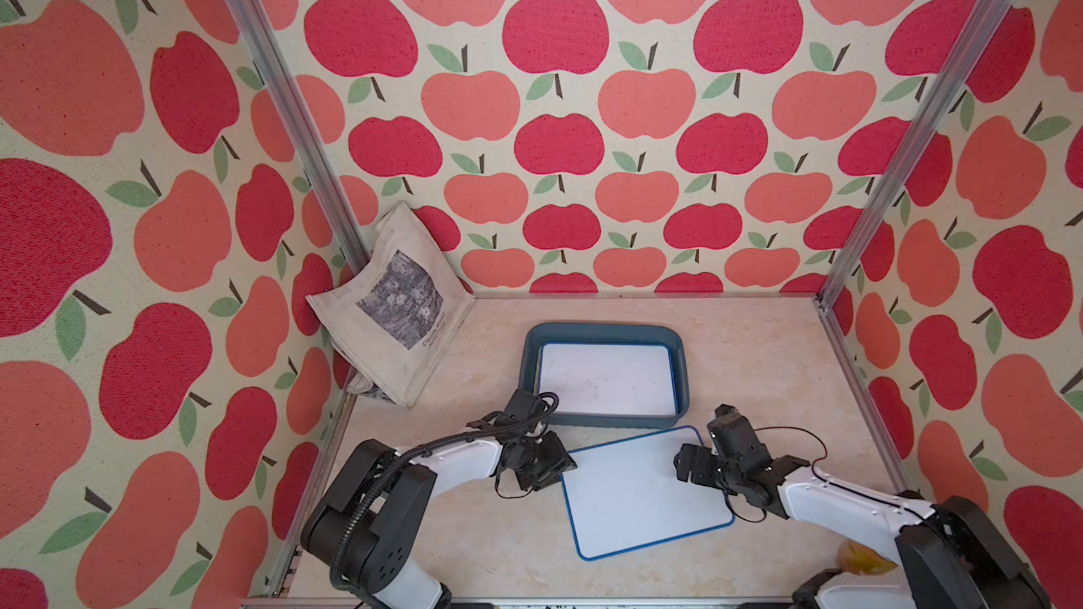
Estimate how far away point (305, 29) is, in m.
0.805
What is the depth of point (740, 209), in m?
1.082
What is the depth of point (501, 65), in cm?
85.7
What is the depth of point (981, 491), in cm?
78.2
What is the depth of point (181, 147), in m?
0.649
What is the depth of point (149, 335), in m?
0.605
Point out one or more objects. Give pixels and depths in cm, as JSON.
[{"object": "beige printed canvas bag", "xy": [390, 326], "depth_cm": 104.1}]
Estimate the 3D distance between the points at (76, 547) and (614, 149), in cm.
100.6
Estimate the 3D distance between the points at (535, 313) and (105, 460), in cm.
82.4
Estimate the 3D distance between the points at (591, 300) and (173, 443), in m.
0.884
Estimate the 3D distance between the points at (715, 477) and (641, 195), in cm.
62.4
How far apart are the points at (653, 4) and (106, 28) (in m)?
0.748
